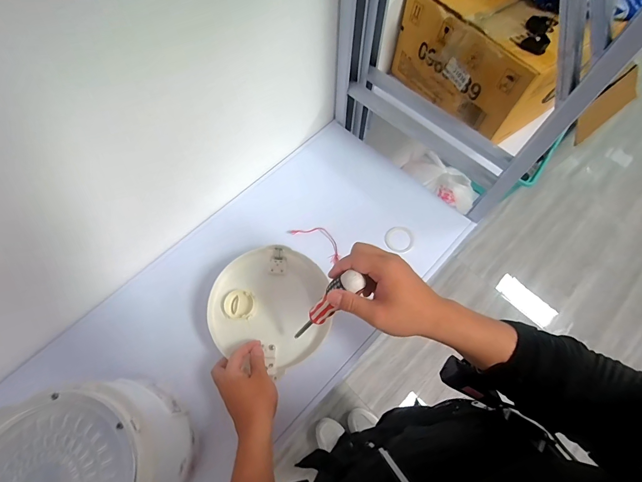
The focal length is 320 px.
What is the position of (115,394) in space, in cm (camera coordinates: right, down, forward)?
(-23.7, 17.7, 37.4)

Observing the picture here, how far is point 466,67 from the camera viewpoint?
655 millimetres

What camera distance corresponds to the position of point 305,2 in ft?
1.79

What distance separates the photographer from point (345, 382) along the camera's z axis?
1.39 metres

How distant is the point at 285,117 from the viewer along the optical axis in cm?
68.9

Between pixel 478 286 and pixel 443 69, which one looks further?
pixel 478 286

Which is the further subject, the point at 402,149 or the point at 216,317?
the point at 402,149

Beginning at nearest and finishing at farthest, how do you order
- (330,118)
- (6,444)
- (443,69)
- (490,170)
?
(6,444)
(490,170)
(443,69)
(330,118)

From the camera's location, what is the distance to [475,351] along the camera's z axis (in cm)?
35.1

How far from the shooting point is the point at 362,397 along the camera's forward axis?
1.39m

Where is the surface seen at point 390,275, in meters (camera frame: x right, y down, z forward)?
(0.075, 0.038, 0.350)

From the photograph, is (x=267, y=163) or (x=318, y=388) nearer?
(x=318, y=388)

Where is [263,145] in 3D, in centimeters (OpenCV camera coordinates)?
(-12.5, -20.9, 71.0)

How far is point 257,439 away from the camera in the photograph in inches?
16.19

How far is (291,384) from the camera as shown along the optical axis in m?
0.54

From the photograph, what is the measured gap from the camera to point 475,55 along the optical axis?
0.62 metres

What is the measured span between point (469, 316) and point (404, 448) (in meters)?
0.20

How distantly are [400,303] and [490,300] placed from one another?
148.1 cm

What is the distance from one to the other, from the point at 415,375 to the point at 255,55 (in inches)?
50.14

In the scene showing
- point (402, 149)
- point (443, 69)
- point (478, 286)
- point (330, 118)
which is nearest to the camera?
point (443, 69)

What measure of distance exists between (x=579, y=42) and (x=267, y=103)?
49.9 cm

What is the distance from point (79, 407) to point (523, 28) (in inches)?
35.86

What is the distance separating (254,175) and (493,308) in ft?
4.64
